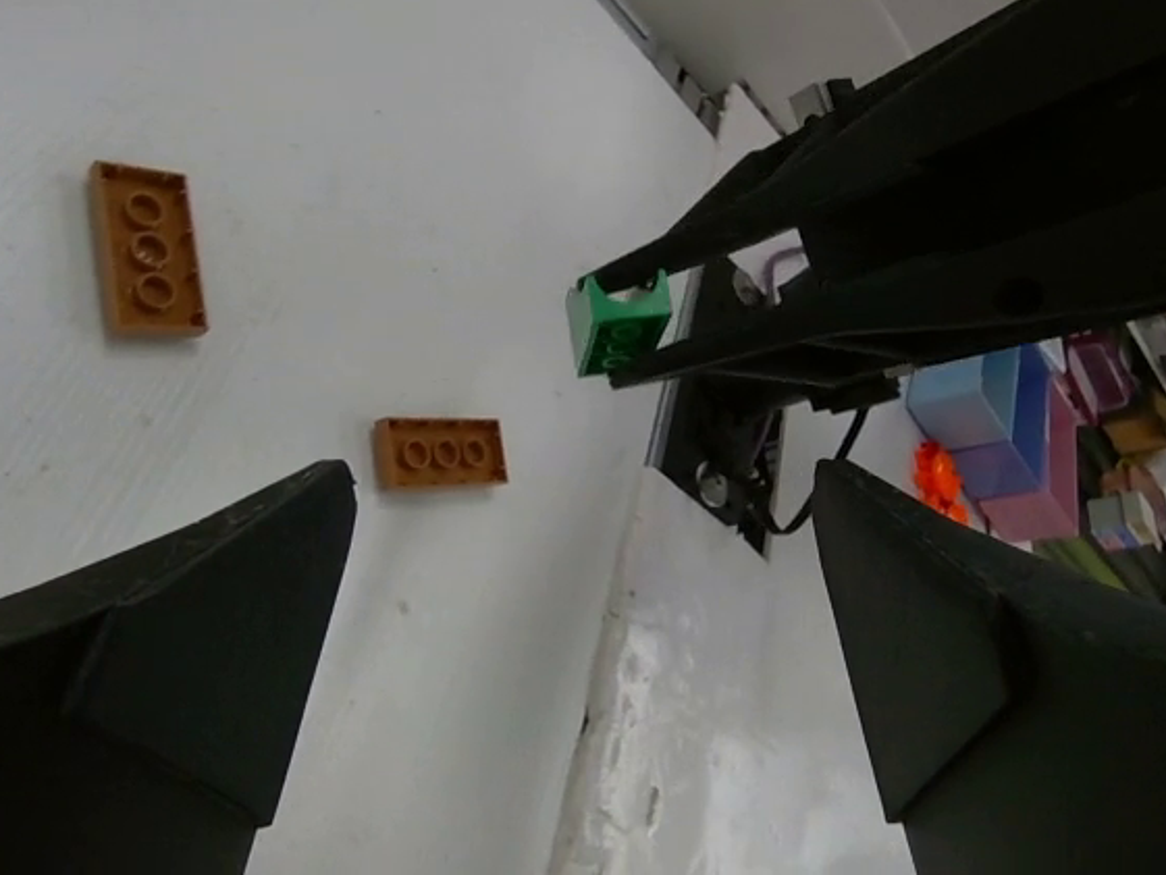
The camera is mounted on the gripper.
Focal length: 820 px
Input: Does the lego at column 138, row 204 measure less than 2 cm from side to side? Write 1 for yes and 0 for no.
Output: 0
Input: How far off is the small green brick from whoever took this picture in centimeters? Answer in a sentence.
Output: It's about 16.1 cm away.
